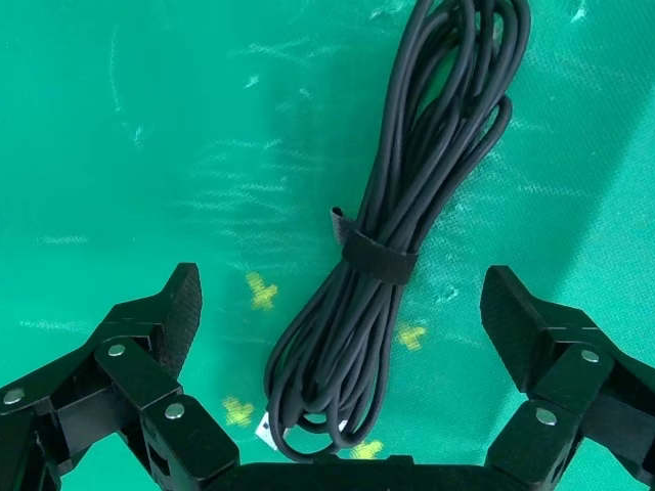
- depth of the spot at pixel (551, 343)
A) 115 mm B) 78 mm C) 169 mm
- A
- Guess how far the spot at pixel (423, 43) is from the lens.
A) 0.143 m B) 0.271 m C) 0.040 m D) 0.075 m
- A
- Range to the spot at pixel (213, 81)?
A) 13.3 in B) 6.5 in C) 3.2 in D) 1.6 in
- B
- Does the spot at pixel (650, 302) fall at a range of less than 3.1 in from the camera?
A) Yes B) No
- B
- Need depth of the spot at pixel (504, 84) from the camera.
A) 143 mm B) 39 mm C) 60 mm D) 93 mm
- A
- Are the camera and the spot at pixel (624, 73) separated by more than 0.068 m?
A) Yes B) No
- A
